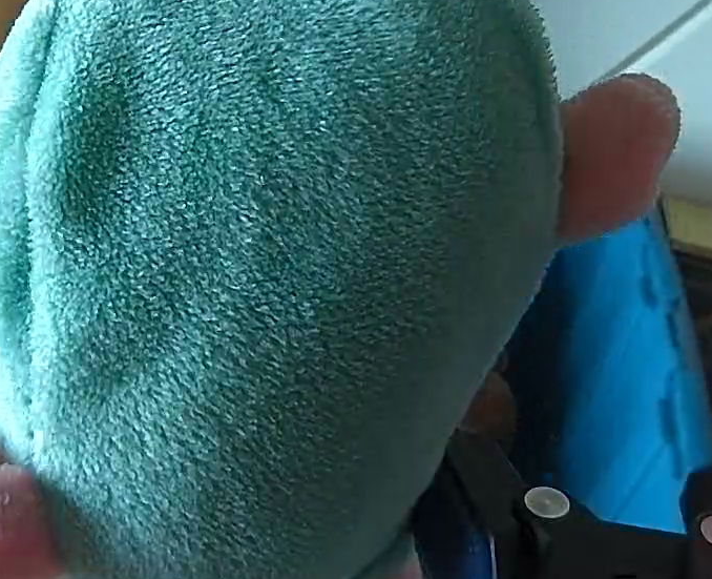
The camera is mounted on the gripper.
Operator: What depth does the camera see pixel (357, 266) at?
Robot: Around 3 inches.
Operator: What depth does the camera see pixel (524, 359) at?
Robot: Around 25 inches.
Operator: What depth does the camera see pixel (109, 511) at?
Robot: Around 3 inches.
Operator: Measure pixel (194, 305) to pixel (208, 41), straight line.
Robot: Around 1 inch.
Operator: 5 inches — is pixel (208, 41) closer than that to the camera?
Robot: Yep.
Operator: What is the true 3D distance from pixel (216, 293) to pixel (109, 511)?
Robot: Around 1 inch.
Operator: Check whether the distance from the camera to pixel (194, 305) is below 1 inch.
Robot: Nope.
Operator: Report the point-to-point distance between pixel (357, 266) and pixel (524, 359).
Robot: Around 24 inches.
